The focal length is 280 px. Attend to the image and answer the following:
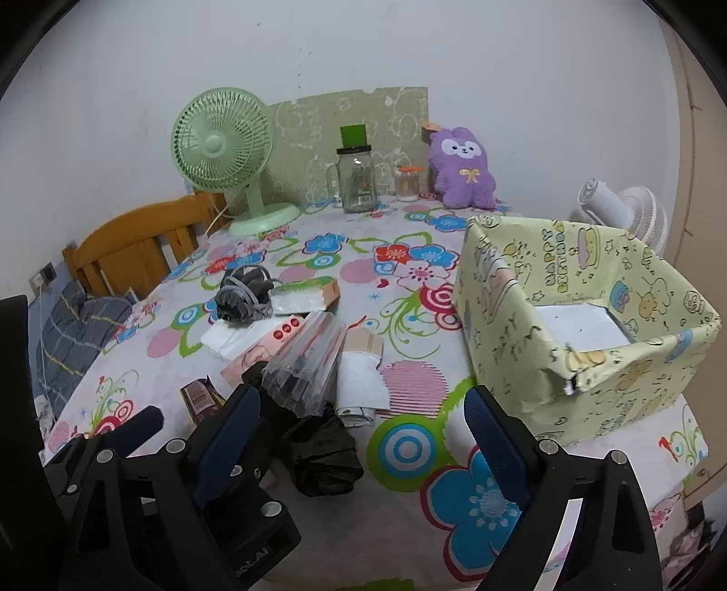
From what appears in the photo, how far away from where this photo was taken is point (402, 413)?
0.186 metres

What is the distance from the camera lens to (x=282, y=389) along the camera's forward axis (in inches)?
6.08

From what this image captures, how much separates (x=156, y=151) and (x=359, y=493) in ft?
3.060

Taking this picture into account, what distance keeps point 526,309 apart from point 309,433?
0.134 m

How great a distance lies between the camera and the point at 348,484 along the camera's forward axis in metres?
0.127

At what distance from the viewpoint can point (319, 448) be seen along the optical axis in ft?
0.456

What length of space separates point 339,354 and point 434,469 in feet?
0.372

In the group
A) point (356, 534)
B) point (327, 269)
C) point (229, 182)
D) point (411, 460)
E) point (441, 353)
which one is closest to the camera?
point (356, 534)

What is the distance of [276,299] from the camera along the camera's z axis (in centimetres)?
25.2

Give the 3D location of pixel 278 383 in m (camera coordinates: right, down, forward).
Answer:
(-0.048, 0.042, 0.154)

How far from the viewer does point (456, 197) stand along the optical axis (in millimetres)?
517

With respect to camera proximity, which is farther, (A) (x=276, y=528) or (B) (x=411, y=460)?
(B) (x=411, y=460)

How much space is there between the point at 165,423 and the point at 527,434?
0.261m

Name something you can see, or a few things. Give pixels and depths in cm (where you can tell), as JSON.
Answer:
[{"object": "yellow paper-covered box", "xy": [586, 363], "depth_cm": 7.9}, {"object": "glass jar", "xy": [356, 182]}, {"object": "green fan", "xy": [222, 141], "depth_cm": 38.7}, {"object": "purple plush toy", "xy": [461, 168], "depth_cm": 50.1}]

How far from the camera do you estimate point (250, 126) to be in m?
0.387

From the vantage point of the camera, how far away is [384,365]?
224mm

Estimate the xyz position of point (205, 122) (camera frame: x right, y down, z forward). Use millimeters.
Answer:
(-281, -340, 359)

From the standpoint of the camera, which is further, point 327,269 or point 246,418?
point 327,269
